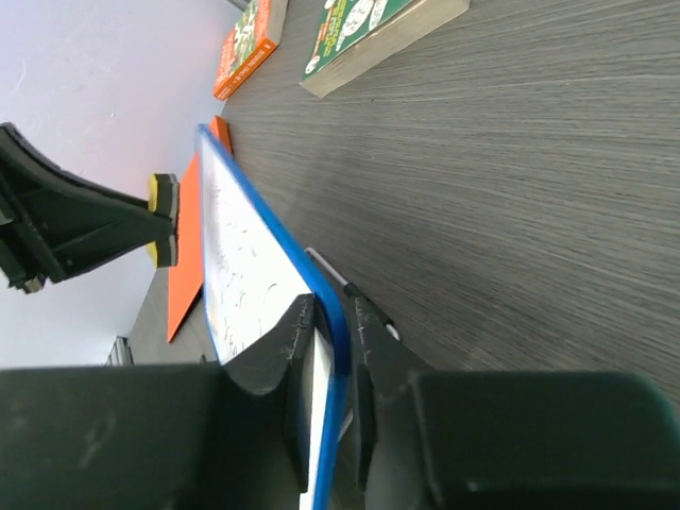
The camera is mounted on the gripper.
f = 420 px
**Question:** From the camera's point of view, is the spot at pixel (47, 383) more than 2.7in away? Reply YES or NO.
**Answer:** NO

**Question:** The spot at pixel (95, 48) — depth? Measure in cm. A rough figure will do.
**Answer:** 70cm

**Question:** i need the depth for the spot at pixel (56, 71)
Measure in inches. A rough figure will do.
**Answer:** 27in

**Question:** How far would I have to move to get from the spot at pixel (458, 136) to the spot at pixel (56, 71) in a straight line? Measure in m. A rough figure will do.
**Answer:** 0.71m

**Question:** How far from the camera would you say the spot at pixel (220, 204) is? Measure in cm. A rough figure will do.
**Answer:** 30cm

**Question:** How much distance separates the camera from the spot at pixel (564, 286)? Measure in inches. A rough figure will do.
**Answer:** 8in

